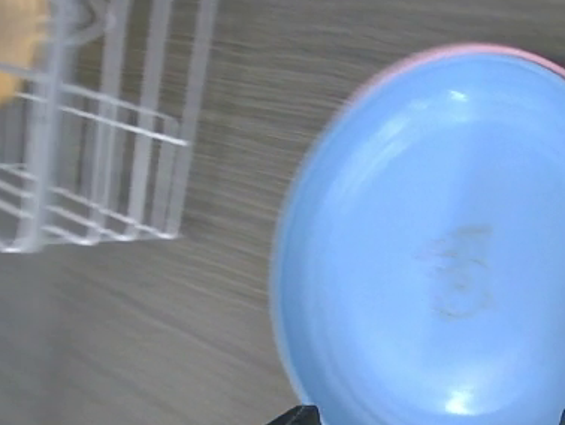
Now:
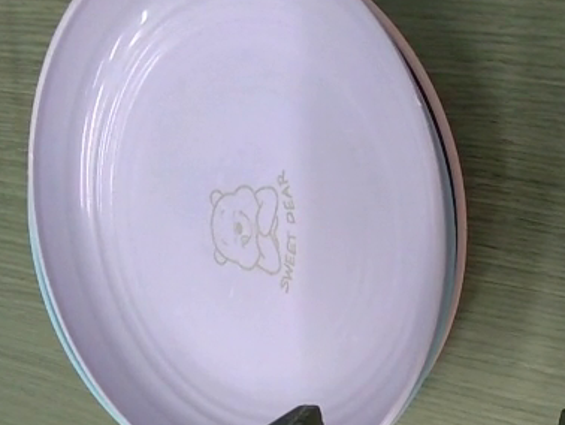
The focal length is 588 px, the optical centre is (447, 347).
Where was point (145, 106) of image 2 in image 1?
[389, 159]
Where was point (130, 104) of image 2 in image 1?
[378, 155]
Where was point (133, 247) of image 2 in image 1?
[349, 267]
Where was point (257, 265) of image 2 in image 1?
[454, 302]
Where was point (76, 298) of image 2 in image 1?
[296, 300]
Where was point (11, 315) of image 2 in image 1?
[225, 310]
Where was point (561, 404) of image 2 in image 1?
out of view
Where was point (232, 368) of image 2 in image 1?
[408, 379]
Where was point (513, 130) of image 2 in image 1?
out of view
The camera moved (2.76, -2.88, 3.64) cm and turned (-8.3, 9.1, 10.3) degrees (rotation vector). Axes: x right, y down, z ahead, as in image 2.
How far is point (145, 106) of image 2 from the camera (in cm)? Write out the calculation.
Same point in image 1: (389, 159)
Lens distortion: small
With the camera's turn undone = (389, 159) rotated by (8.3, -9.1, -10.3) degrees = (242, 75)
Parallax in x = 242 − 145 = 97 px
Pixels from centre = 242 − 447 = -205 px
Depth = (focal length × move right − pixels from centre × move ahead) ÷ parallax = (588 × 2.76 − (-205) × 3.64) ÷ 97 = (1622.88 − (-746.2)) ÷ 97 = 2369.08 ÷ 97 = 24.4 cm
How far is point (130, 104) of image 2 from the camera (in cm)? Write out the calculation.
Same point in image 1: (378, 155)
Lens distortion: small
With the camera's turn undone = (378, 155) rotated by (8.3, -9.1, -10.3) degrees = (228, 72)
Parallax in x = 228 − 130 = 98 px
Pixels from centre = 228 − 447 = -219 px
Depth = (focal length × move right − pixels from centre × move ahead) ÷ parallax = (588 × 2.76 − (-219) × 3.64) ÷ 98 = (1622.88 − (-797.16)) ÷ 98 = 2420.04 ÷ 98 = 24.7 cm
